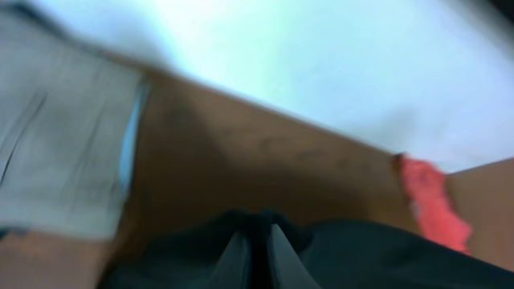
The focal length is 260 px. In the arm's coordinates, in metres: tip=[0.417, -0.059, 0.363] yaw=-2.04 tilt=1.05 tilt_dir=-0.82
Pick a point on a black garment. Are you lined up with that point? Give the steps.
Black garment: pixel (243, 236)
Going straight down, the gripper lands at: (125, 269)
Error right in the picture ≈ -0.011 m, ignoring height (the point only appears right of the landing spot because of the viewpoint)
Error up in the picture ≈ -0.002 m
Picture right, in the arm's axes = (cos(yaw), sin(yaw)) = (cos(-2.04), sin(-2.04)) = (-0.452, -0.892)
Picture up, in the arm's axes = (-sin(yaw), cos(yaw)) = (0.892, -0.452)
Move = error right * picture right + error up * picture up = -0.011 * (-0.452, -0.892) + (-0.002) * (0.892, -0.452) = (0.003, 0.011) m
Target = tip + move = (0.417, -0.059) + (0.003, 0.011) = (0.420, -0.048) m
Length of the move = sqrt(0.003^2 + 0.011^2) = 0.011 m
Lined up (within 0.02 m)? 0.011 < 0.02, so yes
